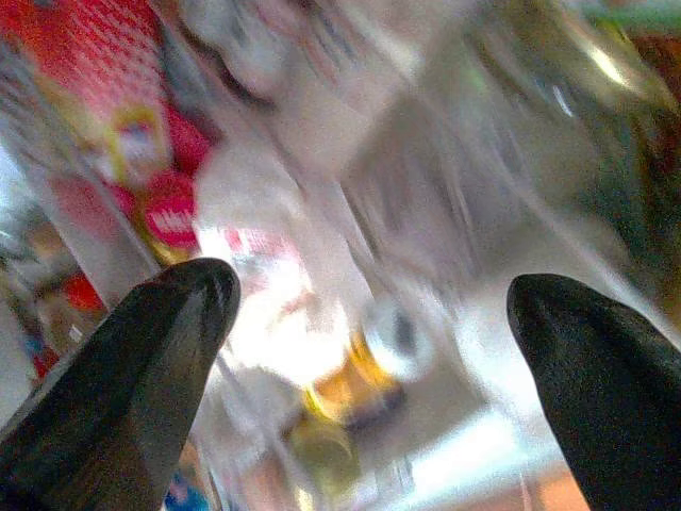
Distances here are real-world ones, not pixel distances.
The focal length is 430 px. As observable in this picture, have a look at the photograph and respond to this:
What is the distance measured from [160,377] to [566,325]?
71 millimetres

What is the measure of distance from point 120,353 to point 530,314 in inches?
3.08

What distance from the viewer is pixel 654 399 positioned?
0.06 metres

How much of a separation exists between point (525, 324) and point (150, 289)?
76 millimetres

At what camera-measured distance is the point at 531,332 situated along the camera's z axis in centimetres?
9.2

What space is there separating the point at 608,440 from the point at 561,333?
1.9 centimetres

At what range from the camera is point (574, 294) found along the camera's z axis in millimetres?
78

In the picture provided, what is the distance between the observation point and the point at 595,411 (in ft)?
0.24

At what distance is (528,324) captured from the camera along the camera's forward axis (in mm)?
92

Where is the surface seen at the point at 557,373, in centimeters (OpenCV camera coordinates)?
(4.2, 2.4, 8.4)

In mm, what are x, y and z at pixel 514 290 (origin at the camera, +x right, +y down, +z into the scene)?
(39, 9, 97)

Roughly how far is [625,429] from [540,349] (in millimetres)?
23

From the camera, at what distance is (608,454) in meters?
0.07

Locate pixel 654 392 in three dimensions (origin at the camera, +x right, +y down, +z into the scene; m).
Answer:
(0.045, 0.020, 0.062)

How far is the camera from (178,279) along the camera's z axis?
0.08 m

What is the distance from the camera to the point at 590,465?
75 millimetres

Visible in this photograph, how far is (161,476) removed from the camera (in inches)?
2.82
